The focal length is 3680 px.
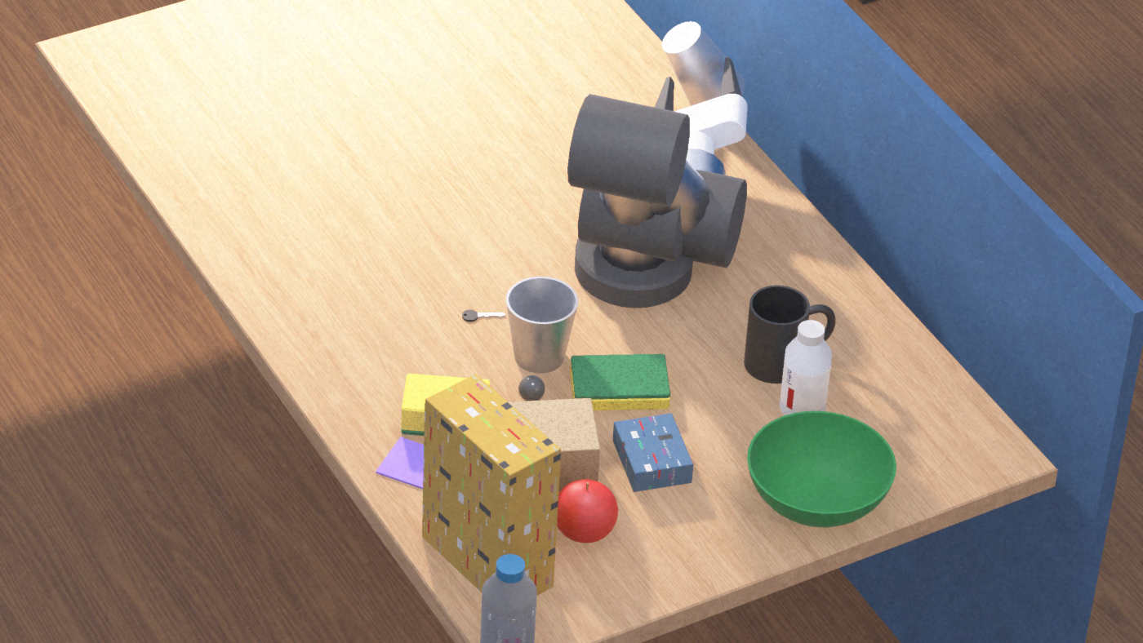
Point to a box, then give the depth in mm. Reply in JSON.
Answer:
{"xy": [488, 484], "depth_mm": 3849}

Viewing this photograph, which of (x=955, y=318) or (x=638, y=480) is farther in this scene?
(x=955, y=318)

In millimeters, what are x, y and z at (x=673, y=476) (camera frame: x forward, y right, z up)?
(4089, 113, -172)

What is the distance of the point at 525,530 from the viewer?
387.8 centimetres

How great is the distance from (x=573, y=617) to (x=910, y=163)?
77.3 cm

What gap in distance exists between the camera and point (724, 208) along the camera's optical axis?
429.6 centimetres

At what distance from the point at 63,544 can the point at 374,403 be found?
2.684 feet

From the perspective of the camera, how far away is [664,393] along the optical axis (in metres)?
4.18

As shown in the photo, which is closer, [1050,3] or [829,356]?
[829,356]

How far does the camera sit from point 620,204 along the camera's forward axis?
4216 millimetres

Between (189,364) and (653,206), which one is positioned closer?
(653,206)

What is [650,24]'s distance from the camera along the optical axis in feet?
16.01

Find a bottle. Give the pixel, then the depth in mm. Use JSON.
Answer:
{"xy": [509, 604], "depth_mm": 3817}

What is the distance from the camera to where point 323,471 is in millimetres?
4964

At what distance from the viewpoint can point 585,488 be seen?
3997mm

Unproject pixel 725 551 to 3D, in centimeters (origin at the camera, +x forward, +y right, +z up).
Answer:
(402.6, 16.9, -25.2)

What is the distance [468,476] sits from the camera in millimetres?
3879

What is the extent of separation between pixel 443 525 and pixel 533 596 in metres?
0.18

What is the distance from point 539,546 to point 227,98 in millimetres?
942
